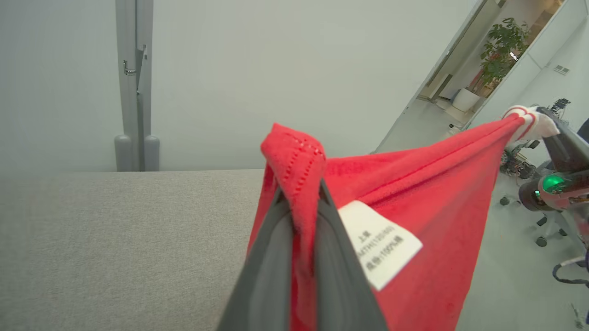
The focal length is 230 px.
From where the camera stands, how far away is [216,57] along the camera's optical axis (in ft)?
1.740

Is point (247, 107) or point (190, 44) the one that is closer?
point (190, 44)

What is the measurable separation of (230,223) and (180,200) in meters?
0.092

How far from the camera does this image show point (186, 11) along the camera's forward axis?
1.462ft

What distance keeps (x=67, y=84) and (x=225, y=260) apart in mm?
484

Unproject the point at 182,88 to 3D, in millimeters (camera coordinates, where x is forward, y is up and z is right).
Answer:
(548, 173, -275)

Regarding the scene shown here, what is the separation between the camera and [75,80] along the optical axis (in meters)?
0.436

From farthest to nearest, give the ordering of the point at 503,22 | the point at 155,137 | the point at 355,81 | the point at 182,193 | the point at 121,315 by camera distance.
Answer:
the point at 503,22 > the point at 355,81 > the point at 155,137 > the point at 182,193 > the point at 121,315

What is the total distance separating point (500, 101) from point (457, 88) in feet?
4.550

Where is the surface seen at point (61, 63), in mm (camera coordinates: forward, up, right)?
(404, 183, -445)

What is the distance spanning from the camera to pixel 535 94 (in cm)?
243.7

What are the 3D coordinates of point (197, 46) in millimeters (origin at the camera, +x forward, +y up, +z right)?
(498, 254, -217)

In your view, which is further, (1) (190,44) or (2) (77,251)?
(1) (190,44)

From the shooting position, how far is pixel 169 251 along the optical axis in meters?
0.298

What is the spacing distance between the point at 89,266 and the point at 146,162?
1.483 feet

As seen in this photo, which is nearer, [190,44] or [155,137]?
[190,44]

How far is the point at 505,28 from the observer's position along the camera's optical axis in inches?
125.42

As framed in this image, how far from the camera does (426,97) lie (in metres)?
3.782

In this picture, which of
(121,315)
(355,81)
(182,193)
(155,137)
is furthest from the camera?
(355,81)

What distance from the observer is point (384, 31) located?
26.25 inches

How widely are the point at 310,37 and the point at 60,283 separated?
2.171 feet

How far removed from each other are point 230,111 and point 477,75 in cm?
458.3

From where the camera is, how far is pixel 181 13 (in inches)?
17.46
